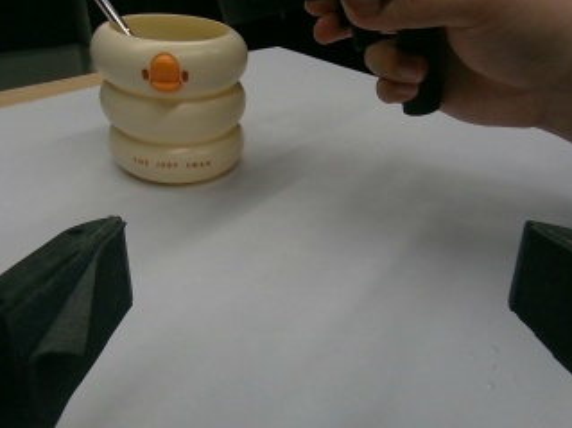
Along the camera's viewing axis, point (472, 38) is 0.198 m out.
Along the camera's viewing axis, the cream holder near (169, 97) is 0.241 m out.
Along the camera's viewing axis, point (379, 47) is 0.232 m out.
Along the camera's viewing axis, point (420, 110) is 0.251 m out.
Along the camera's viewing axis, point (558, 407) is 0.178 m out.
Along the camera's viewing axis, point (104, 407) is 0.156 m out.
